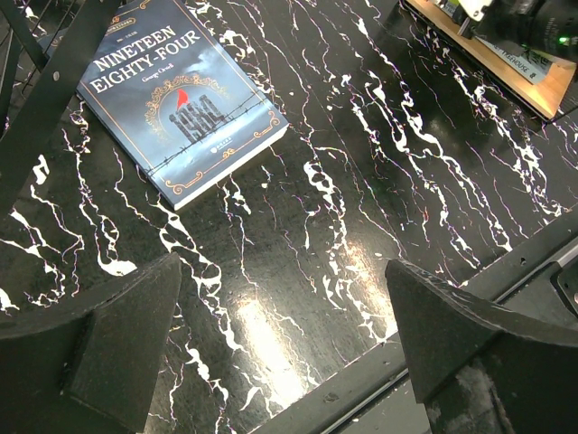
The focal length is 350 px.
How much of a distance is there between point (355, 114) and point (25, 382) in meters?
0.425

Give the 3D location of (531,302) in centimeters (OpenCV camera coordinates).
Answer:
(28.8, 9.8, 41.5)

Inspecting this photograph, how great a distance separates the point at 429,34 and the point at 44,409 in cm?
60.8

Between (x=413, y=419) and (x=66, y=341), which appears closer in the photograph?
(x=66, y=341)

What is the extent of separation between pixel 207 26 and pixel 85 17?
0.476 feet

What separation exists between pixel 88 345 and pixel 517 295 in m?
0.465

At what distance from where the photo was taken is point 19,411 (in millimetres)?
63

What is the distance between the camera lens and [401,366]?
0.357 meters

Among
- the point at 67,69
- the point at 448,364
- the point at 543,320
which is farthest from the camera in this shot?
the point at 543,320

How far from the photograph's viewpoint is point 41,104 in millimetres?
279

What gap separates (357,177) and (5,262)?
0.342 meters

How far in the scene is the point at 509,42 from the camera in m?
0.378

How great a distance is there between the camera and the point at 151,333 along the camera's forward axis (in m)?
0.116

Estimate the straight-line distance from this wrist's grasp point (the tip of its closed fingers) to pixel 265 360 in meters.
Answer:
0.199

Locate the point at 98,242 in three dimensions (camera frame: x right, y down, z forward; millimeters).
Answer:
(-169, 20, 308)

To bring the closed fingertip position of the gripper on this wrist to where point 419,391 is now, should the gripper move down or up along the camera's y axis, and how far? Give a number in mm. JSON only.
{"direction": "down", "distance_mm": 37}

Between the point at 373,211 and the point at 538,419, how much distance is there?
33.9cm

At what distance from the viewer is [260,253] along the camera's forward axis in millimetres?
346

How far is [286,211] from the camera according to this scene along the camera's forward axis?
1.205 ft

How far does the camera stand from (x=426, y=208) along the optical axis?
41.9 cm

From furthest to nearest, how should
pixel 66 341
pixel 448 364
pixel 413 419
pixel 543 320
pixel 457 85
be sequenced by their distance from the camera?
pixel 457 85
pixel 543 320
pixel 413 419
pixel 448 364
pixel 66 341

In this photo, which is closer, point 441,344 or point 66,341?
point 66,341

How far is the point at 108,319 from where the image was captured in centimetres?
8.8

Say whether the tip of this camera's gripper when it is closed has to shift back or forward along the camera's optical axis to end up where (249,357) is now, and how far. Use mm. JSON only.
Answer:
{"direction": "forward", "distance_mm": 164}

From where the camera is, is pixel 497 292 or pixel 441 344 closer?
pixel 441 344

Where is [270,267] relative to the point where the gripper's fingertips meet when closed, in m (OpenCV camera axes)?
(-0.017, 0.026, 0.195)

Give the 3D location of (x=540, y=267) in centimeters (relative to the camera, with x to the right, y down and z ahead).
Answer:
(32.3, 6.0, 44.9)
